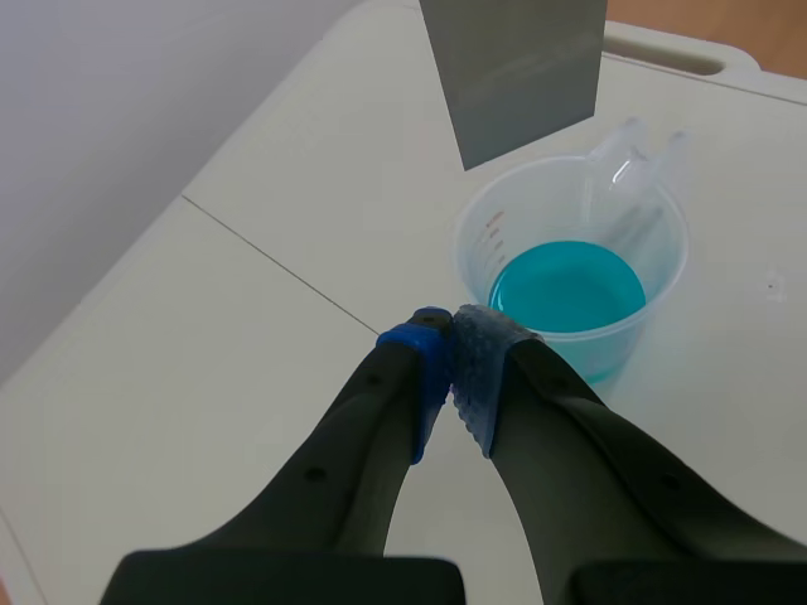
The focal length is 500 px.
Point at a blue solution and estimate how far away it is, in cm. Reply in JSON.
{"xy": [561, 286], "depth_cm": 27.1}
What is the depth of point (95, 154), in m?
0.485
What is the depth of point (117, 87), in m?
0.465
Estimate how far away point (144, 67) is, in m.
0.468
